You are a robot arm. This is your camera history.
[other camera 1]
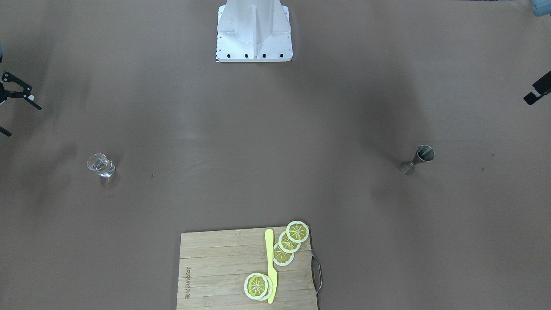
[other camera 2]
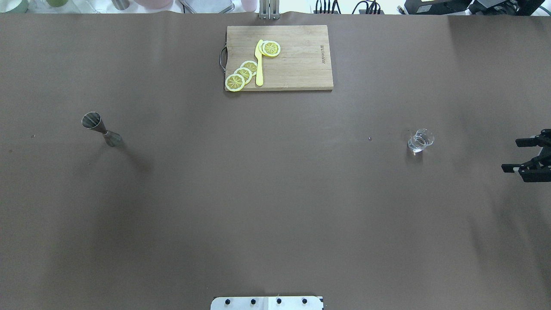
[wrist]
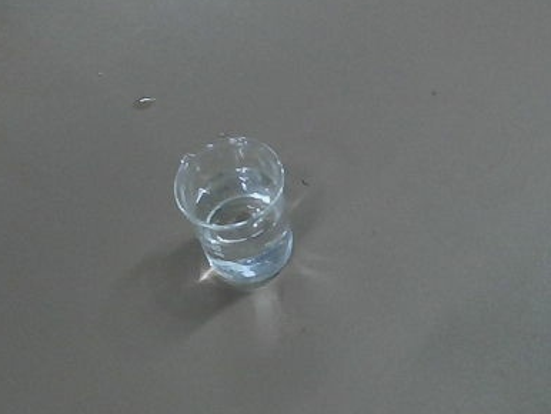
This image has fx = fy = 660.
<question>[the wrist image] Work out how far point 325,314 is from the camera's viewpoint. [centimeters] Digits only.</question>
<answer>31.9</answer>
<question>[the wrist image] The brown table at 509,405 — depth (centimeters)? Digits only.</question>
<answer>28.4</answer>
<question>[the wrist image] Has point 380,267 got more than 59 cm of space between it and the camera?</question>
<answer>No</answer>
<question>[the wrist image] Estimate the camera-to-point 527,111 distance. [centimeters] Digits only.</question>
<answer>37.0</answer>
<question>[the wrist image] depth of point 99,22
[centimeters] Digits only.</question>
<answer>45.7</answer>
